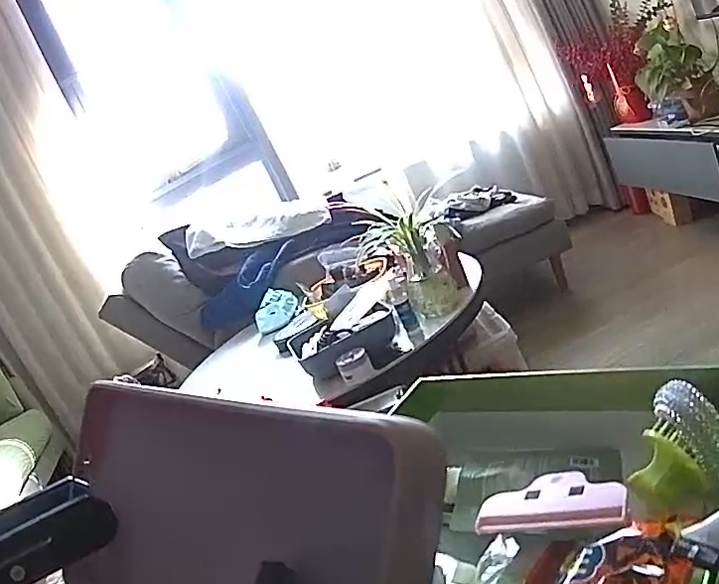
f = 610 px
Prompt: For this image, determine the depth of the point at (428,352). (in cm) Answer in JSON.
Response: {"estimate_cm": 103.5}

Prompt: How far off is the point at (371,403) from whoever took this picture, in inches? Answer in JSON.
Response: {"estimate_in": 38.0}

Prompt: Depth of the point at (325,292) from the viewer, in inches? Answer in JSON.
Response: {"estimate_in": 52.5}

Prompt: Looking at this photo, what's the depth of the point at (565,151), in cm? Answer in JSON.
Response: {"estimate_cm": 250.5}

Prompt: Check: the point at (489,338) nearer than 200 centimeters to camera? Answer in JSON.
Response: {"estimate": true}

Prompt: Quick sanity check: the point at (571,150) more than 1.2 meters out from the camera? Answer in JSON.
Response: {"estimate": true}

